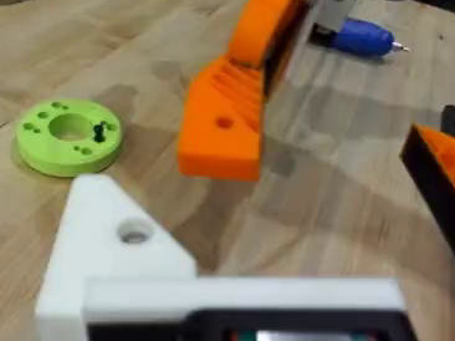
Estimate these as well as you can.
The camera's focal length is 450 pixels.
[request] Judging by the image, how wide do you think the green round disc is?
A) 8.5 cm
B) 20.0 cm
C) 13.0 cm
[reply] A)
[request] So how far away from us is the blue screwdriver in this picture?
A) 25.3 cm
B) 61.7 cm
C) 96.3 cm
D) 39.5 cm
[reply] B)
